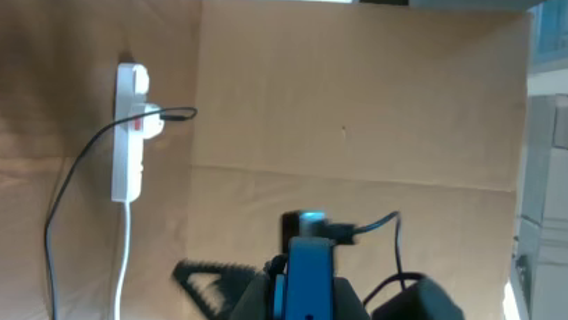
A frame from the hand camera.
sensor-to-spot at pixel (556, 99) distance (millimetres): 3123
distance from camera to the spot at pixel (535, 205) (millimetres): 3142
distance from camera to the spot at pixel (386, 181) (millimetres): 1052
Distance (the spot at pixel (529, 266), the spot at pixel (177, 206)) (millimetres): 2931
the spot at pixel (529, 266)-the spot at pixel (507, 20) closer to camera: spot at pixel (507, 20)
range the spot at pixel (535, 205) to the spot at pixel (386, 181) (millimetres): 2614
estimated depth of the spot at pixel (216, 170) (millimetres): 1104
